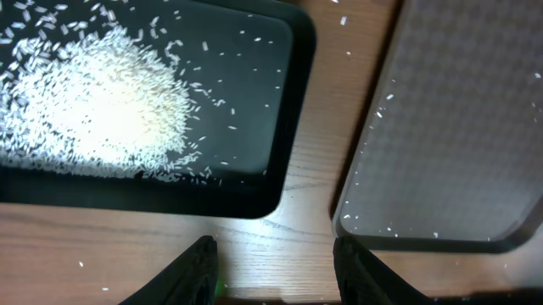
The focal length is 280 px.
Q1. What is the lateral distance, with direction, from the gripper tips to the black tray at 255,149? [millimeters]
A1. 17 mm left

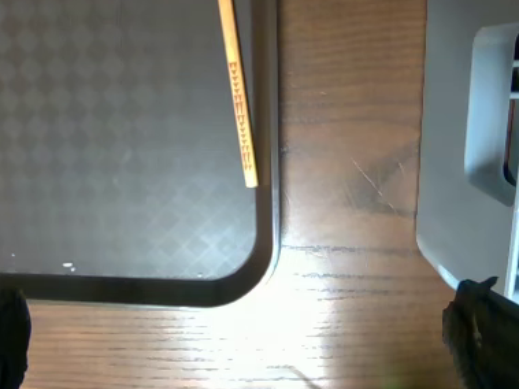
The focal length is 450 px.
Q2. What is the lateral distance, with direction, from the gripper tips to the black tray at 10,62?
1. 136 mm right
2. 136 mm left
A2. 2.

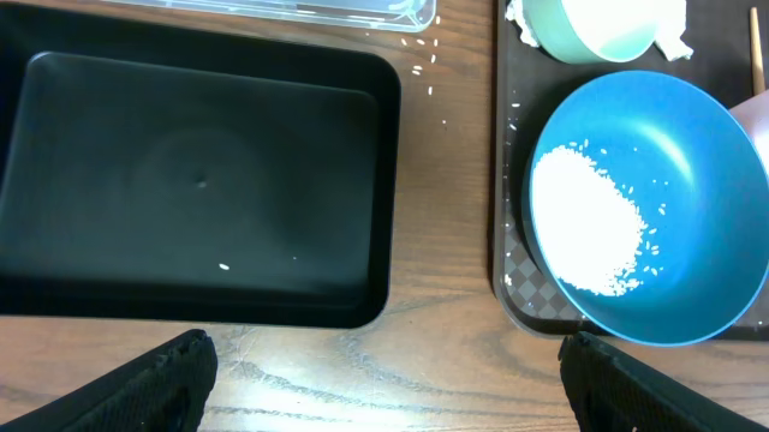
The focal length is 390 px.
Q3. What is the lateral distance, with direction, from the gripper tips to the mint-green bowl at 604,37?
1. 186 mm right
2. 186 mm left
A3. 1.

